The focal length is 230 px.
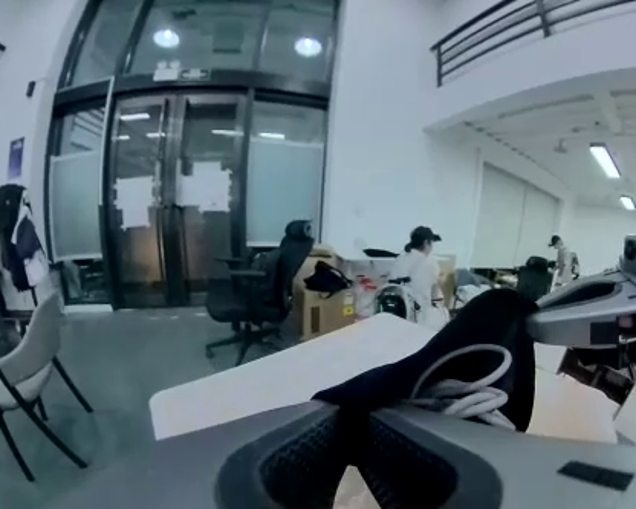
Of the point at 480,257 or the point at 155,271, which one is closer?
the point at 155,271

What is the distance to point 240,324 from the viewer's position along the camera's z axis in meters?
1.712

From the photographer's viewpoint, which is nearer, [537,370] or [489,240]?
[537,370]

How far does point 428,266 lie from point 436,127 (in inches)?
81.40

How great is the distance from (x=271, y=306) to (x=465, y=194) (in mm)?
3131

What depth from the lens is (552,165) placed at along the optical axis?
9.672ft

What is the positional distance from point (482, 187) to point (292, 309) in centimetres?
338.2

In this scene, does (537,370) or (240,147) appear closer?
(537,370)

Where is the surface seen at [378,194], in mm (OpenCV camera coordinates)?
(706, -725, 2692)

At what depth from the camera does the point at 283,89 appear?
7.982 ft

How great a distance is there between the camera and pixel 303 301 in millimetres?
1930

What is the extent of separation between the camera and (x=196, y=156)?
2401 mm

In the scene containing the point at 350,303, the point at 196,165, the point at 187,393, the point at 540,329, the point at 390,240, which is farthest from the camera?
the point at 390,240

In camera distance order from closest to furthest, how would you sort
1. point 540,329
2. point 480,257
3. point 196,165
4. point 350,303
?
1. point 540,329
2. point 350,303
3. point 196,165
4. point 480,257

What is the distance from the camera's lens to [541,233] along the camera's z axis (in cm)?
377.1

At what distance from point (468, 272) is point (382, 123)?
244.6 centimetres

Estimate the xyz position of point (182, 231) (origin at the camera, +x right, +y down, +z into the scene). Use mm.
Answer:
(-1514, -281, 2479)

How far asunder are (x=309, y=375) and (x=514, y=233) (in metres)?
4.895

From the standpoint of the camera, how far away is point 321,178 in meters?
2.797

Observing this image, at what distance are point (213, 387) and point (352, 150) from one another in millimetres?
2668

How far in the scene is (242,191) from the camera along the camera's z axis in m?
2.569

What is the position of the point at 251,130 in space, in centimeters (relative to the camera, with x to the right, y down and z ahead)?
(-77.6, -141.9, 253.5)

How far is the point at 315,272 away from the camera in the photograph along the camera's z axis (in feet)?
6.580
